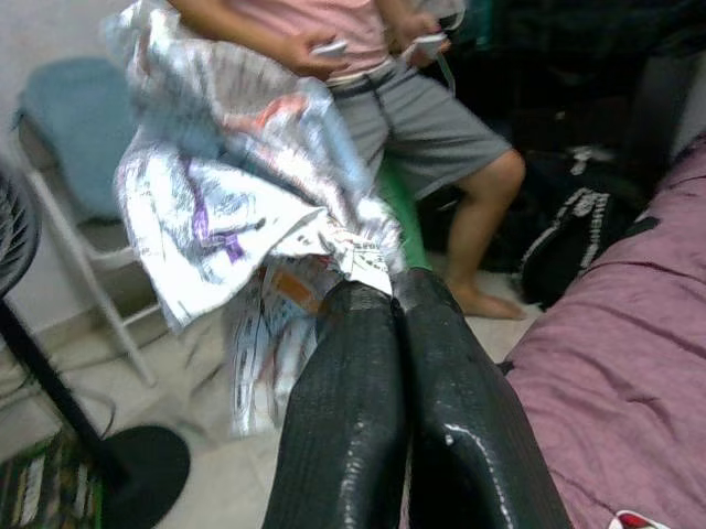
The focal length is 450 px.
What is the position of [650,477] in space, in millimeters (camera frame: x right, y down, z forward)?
(247, 177, 371)

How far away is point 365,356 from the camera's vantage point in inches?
2.51

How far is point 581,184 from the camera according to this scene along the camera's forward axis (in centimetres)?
105.8

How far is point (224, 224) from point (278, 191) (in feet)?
0.05

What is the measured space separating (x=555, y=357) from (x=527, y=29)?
877 millimetres

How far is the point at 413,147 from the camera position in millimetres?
958

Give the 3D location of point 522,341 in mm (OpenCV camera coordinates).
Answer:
(223, 102, 585)

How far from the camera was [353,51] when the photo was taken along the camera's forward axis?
2.941ft

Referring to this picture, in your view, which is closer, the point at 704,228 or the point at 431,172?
the point at 704,228

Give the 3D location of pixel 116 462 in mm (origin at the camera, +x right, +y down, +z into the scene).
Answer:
(-488, 413, 932)

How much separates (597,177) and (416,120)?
0.45 m

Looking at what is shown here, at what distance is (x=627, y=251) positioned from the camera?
2.261ft

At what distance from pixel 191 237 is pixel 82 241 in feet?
4.00

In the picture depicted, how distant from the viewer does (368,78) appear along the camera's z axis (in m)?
0.92

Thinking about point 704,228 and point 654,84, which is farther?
point 654,84

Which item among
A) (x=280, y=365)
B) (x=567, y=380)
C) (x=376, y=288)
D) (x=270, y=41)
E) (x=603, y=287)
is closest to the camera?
(x=376, y=288)

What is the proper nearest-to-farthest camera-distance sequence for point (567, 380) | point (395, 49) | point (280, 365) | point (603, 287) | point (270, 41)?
1. point (280, 365)
2. point (567, 380)
3. point (603, 287)
4. point (270, 41)
5. point (395, 49)

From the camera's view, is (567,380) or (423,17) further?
(423,17)

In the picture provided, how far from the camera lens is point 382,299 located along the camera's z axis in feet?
0.26

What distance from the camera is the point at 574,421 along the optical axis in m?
0.43

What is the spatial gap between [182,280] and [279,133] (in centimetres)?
4.6

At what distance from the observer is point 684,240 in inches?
26.61

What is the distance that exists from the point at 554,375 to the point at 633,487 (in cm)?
13.2
